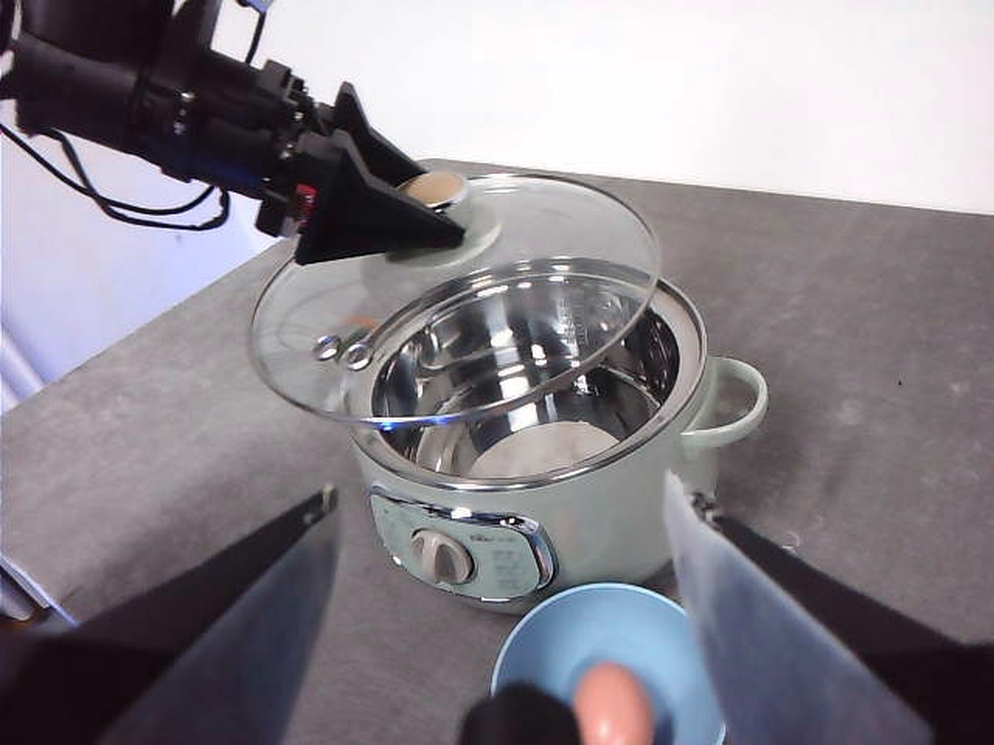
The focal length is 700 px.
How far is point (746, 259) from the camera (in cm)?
72.7
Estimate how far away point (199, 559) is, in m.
0.54
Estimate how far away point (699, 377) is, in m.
0.40
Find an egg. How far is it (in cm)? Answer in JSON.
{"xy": [615, 703], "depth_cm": 36.4}
